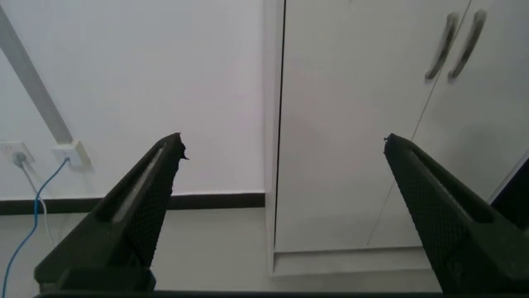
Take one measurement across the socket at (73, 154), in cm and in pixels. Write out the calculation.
True size ≈ 8.6 cm
Opposite edges: (58, 159), (85, 151)
Apparent size = √((85 − 58)² + (159 − 151)²) = 28 px
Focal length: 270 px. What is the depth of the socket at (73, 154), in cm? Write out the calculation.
Distance = focal length × true size ÷ apparent size = 270 × 8.6 ÷ 28 = 82.9 cm
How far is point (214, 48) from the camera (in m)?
0.709
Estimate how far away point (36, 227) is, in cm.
97.7
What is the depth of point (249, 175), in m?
0.974
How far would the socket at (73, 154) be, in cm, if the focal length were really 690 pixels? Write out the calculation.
Distance = focal length × true size ÷ apparent size = 690 × 8.6 ÷ 28 = 211.9 cm
